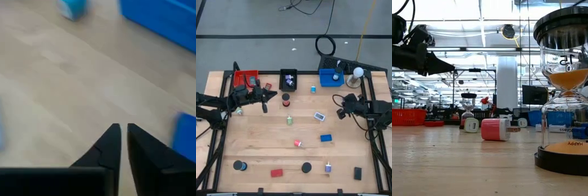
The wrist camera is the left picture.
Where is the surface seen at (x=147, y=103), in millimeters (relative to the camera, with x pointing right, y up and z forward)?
(53, -6, 196)

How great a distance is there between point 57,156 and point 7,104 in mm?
81

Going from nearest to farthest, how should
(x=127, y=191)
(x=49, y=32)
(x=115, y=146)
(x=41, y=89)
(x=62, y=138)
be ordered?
1. (x=115, y=146)
2. (x=127, y=191)
3. (x=62, y=138)
4. (x=41, y=89)
5. (x=49, y=32)

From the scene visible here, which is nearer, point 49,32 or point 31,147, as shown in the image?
point 31,147

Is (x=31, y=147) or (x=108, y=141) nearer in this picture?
(x=108, y=141)

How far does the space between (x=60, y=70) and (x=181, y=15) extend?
142mm

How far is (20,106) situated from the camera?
0.199 m

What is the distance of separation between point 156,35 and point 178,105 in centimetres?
9.9

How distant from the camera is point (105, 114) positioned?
0.192 metres

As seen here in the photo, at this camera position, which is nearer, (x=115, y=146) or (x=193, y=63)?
(x=115, y=146)

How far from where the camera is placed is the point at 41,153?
0.178 meters

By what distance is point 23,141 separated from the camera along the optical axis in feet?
0.601

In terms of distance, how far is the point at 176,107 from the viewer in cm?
19.3

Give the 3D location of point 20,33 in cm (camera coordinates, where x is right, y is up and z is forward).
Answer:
(-10.1, 8.4, 24.3)

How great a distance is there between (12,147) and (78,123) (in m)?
0.067

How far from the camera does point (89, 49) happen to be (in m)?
0.230

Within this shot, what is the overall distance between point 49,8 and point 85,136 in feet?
0.629

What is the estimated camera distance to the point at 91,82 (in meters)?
0.209

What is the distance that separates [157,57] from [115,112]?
0.293 ft

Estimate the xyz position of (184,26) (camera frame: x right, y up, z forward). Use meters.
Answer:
(0.091, 0.074, 0.187)

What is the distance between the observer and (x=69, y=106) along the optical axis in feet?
0.648

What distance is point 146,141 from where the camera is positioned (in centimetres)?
7.9

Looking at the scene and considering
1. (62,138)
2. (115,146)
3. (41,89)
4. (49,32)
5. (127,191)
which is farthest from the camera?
(49,32)
